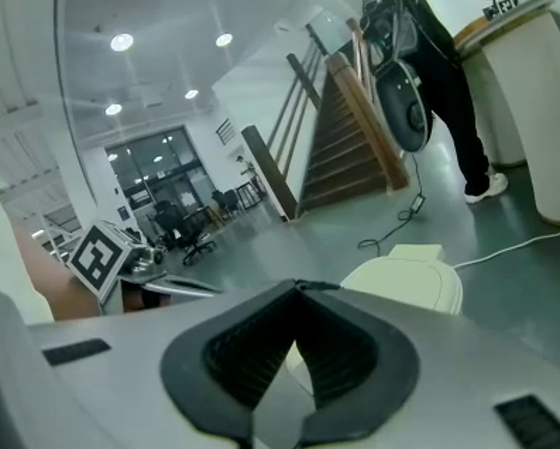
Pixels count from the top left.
1. What depth does the camera see the spot at (364, 110) at? Measure in centimetres.
152.3
2. What depth does the camera see the bin at (416, 278) at? Measure in centimetres.
31.9
3. What depth does the camera see the spot at (349, 13) at? Measure in centimetres.
236.3
4. What depth does the camera see the spot at (404, 189) at? Measure in centimetres.
163.4
5. What depth does the camera see the spot at (327, 185) at? Measure in centimetres.
254.2
